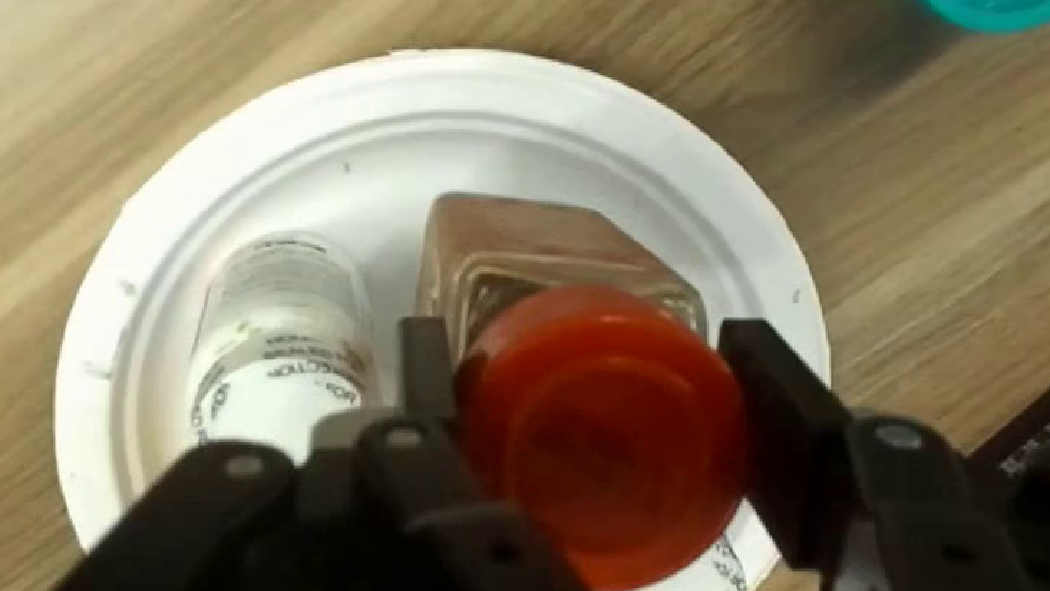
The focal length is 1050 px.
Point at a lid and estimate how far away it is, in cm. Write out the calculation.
Location: (606, 442)
Edges: (491, 315), (722, 533)
Span in pixels = sqrt((722 - 491)^2 + (533 - 315)^2) = 318 px
True span: about 4.5 cm
Depth = focal length * true span / span in pixels = 1050 * 4.5 / 318 = 14.9 cm
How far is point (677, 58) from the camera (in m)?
0.29
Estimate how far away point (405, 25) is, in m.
0.28
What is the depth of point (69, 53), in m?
0.28
